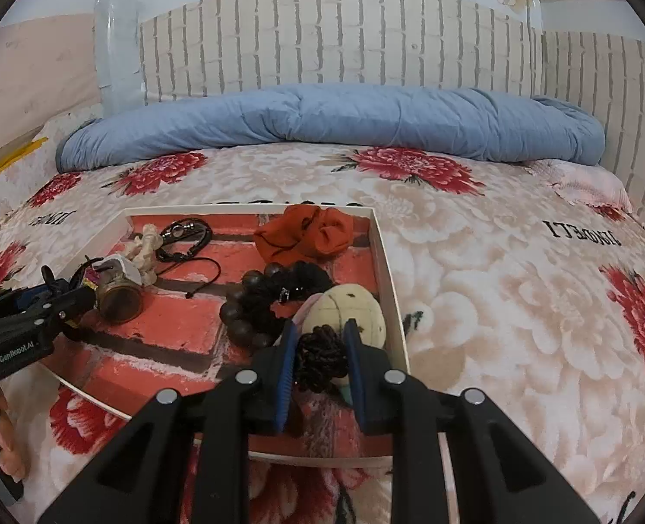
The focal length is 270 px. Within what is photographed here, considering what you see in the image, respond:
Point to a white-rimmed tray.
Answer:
(394, 285)

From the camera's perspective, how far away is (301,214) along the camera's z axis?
0.672 ft

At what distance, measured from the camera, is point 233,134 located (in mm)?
598

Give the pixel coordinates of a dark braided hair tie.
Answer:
(320, 356)

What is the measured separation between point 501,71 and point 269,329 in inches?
50.65

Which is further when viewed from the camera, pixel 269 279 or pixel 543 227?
pixel 543 227

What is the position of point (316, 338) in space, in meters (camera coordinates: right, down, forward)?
(-0.003, 0.034, 0.116)

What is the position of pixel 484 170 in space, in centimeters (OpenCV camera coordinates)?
(38.2, -21.2, 51.5)

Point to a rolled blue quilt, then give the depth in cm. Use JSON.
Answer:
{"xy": [331, 117], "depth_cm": 56.5}

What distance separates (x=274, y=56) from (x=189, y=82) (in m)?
0.389

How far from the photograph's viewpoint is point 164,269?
0.237m

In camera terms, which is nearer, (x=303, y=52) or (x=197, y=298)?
(x=197, y=298)

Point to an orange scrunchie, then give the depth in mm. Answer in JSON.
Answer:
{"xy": [305, 233], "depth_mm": 217}

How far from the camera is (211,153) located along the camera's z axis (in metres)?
0.587

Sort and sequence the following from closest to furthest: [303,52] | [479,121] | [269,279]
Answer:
1. [269,279]
2. [479,121]
3. [303,52]

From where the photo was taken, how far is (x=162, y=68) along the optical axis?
783 mm

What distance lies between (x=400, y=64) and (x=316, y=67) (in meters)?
0.327

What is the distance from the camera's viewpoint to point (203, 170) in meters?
0.484

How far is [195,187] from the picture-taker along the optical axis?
1.342 feet

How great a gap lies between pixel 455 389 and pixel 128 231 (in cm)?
40.8

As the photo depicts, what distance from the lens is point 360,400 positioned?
0.241ft
